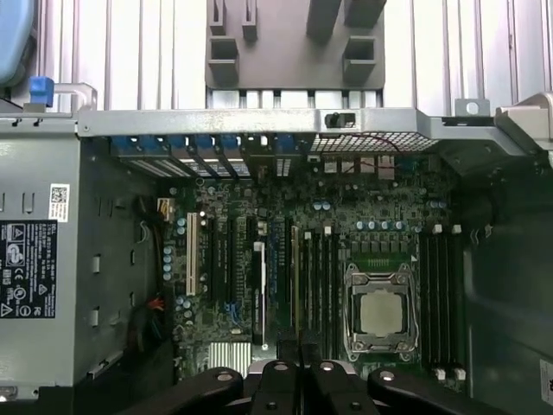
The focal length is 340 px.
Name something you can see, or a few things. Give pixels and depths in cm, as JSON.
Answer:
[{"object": "motherboard", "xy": [345, 217], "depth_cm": 36.9}]

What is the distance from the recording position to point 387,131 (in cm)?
22.4

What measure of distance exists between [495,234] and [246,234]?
0.787 feet

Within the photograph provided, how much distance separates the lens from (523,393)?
27.6 centimetres

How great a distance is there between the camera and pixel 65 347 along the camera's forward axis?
8.67 inches

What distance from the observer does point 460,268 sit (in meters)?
0.364

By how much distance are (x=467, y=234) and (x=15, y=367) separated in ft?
1.329

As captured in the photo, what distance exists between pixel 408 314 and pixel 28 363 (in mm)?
329

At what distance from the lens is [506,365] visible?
29.8 centimetres

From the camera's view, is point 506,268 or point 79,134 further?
point 506,268

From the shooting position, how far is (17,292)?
8.72 inches

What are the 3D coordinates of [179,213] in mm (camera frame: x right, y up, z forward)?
(-103, -1, 370)

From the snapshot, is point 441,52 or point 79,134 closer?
point 79,134

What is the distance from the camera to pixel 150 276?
350 mm

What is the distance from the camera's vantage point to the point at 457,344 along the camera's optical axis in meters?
0.357

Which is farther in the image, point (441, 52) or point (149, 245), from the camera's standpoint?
point (441, 52)

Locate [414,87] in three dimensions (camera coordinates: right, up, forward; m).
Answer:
(0.163, 0.146, 0.397)

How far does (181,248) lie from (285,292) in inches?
4.75
